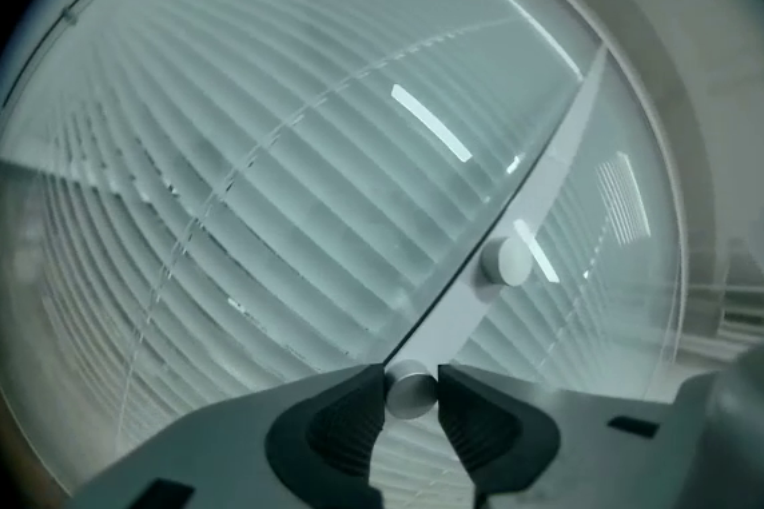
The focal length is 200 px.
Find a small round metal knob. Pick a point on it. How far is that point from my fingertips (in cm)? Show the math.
Where the fingertips would meet: at (422, 356), depth ≈ 11.0 cm
Small round metal knob: at (505, 259), depth ≈ 11.0 cm
Ahead = object depth - fingertip depth = 11.0 - 11.0 = 0.0 cm
Right of the fingertips ≈ 4.8 cm
Down from the fingertips ≈ -5.6 cm
Distance = √(ahead² + right² + down²) = √(0.0² + 4.8² + (-5.6)²) = 7.4 cm
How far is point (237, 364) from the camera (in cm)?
10.9
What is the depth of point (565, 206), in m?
0.19
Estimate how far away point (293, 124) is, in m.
0.11
